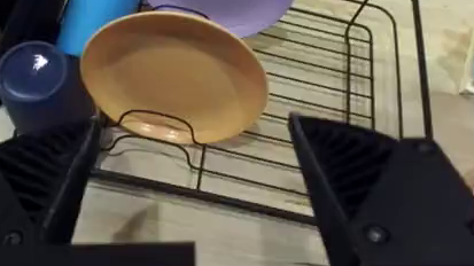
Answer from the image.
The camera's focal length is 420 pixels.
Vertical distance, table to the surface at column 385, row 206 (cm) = 35.3
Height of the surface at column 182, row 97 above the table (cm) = 6.3
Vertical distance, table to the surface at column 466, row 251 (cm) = 36.2
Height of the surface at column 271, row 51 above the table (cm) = 0.0
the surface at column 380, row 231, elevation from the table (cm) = 35.6
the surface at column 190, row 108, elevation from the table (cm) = 5.0
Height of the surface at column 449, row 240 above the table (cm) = 36.0
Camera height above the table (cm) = 44.3
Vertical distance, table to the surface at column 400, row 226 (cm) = 35.6
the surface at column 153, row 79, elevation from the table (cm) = 7.8
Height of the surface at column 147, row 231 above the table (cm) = 0.0
